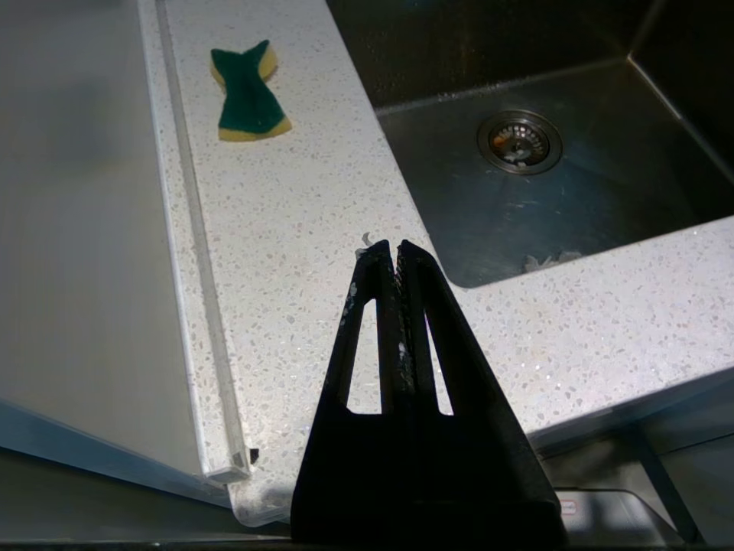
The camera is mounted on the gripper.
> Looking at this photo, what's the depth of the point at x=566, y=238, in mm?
649 millimeters
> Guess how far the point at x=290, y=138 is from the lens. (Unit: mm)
413 millimeters
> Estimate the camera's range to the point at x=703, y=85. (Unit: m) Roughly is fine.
0.68 meters
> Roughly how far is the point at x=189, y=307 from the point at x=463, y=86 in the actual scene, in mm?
594 millimeters
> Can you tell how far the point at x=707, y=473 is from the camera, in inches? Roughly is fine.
37 inches
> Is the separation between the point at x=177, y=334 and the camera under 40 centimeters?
yep
